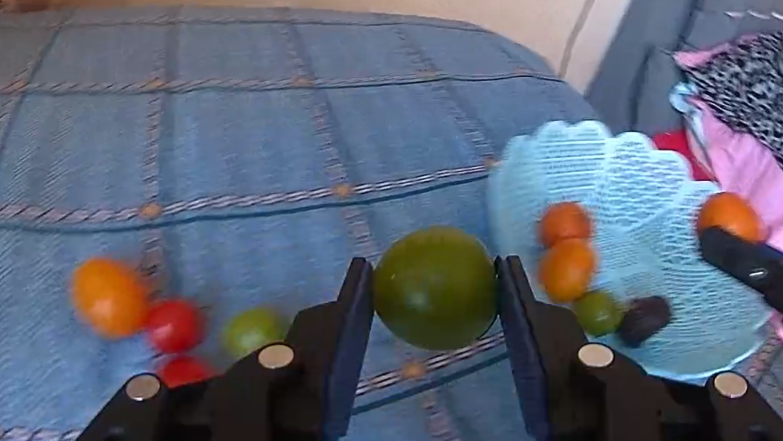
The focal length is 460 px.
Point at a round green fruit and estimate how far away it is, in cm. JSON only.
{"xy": [434, 280], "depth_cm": 10.9}
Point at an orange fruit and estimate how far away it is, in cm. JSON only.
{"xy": [566, 267], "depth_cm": 26.0}
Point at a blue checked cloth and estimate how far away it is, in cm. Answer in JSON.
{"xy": [237, 153], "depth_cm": 28.9}
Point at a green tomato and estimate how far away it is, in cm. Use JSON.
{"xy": [257, 327], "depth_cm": 18.5}
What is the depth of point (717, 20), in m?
1.34
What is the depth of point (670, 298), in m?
0.30
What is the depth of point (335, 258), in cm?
25.7
